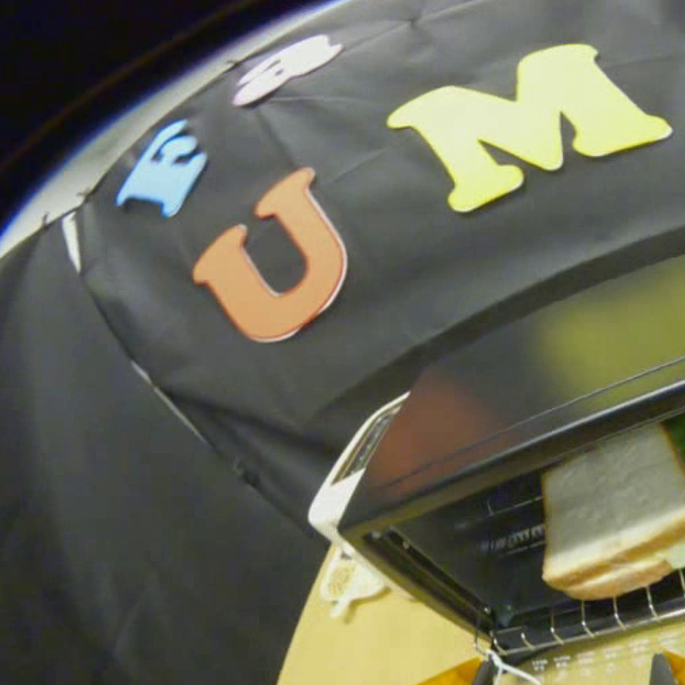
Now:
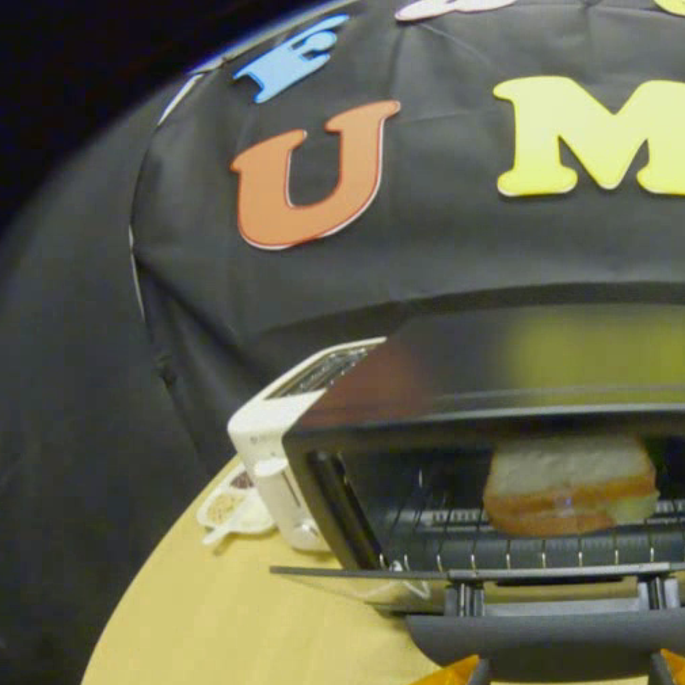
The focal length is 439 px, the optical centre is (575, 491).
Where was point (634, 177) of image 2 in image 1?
[572, 149]
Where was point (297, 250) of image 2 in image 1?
[307, 330]
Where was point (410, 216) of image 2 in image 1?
[389, 263]
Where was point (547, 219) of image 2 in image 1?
[515, 218]
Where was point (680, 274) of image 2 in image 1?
[674, 222]
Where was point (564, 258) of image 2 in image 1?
[552, 248]
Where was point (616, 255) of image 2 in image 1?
[601, 227]
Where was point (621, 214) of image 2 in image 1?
[581, 188]
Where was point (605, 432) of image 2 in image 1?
moved
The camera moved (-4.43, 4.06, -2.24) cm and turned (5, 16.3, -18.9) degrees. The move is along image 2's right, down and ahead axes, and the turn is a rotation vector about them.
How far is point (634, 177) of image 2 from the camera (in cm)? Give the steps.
Match in image 1: (572, 149)
Lens distortion: too large to triangulate
Depth ~ 49.3 cm
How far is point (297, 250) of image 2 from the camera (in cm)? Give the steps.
Match in image 1: (307, 330)
Lens distortion: too large to triangulate
Depth ~ 49.6 cm
